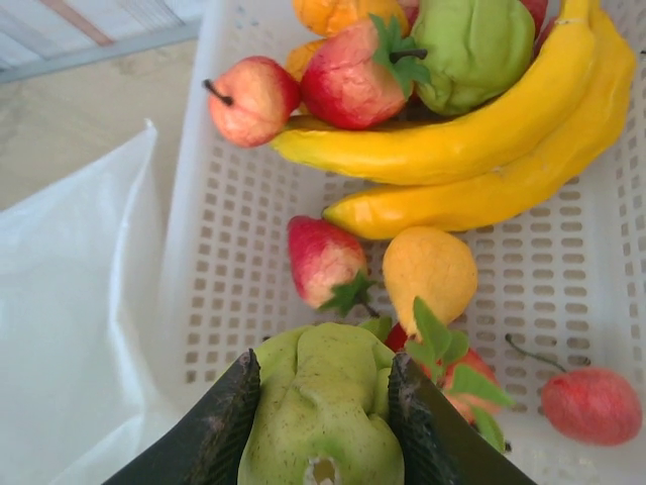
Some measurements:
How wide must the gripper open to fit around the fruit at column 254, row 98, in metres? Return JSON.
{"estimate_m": 0.054}

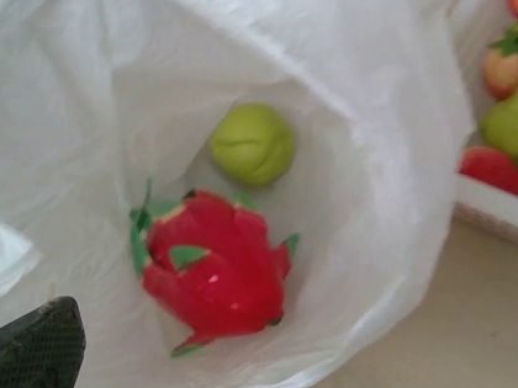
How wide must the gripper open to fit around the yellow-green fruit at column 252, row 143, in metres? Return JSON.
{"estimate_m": 0.068}

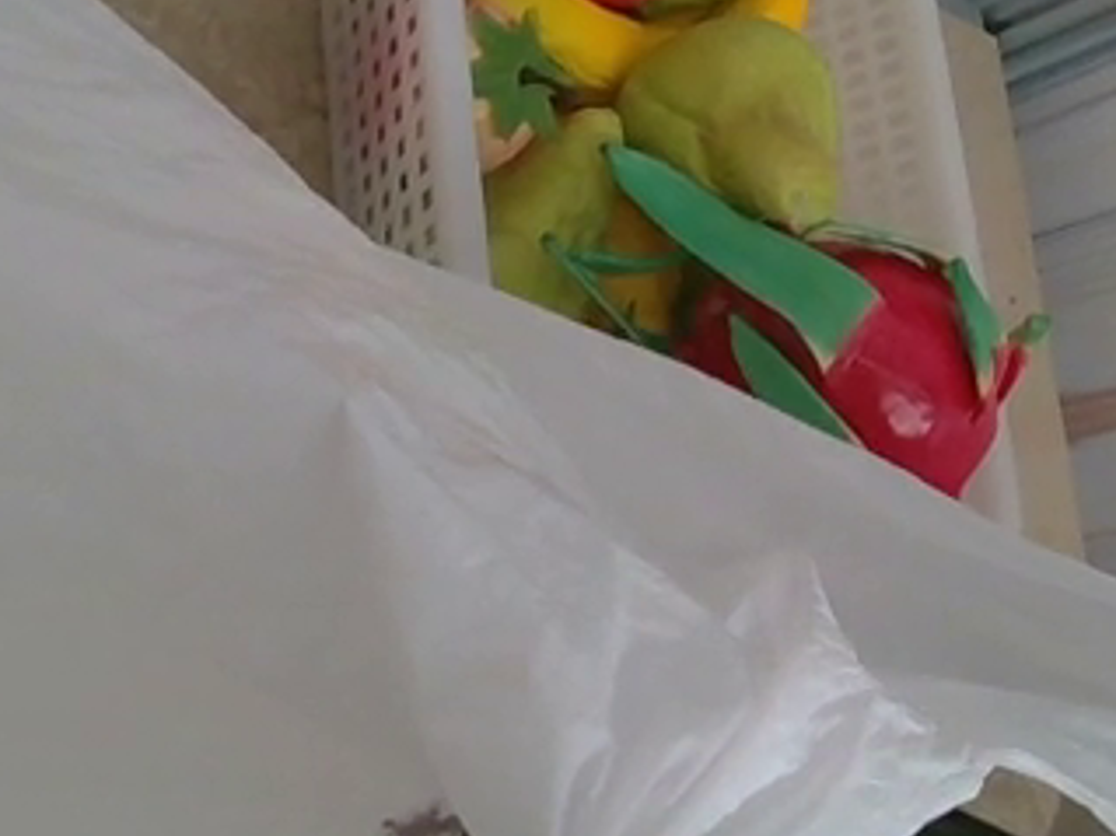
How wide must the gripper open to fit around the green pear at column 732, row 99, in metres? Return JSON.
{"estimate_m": 0.068}

